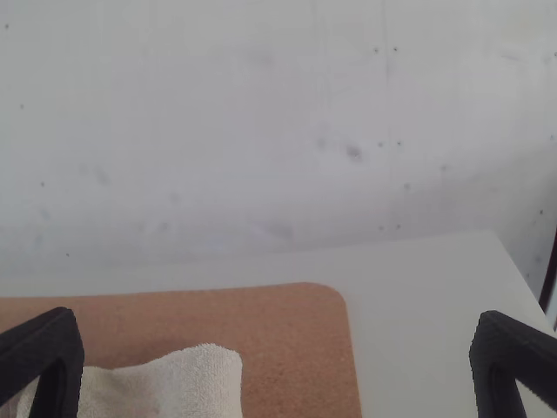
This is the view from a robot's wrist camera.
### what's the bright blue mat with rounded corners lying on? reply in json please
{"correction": "the mat with rounded corners is brown, not bright blue", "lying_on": "a pale, whitish flat surface"}

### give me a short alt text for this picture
a robot gripper's view of an off-white fuzzy cloth on a brown mat, with a speckled whitish wall behind.

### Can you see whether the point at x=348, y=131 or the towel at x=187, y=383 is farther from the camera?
the point at x=348, y=131

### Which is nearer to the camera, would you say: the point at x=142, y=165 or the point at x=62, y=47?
the point at x=62, y=47

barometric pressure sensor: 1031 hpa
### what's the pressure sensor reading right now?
it's reading 1031 hpa.

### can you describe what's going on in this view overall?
a pale flat surface sits in front of a whitish wall dotted with dark specks and smudges. a brown mat with a rounded corner lies on it, with some off-white fuzzy cloth on top at the lower left. two dark gripper fingers poke in from the bottom left and right.

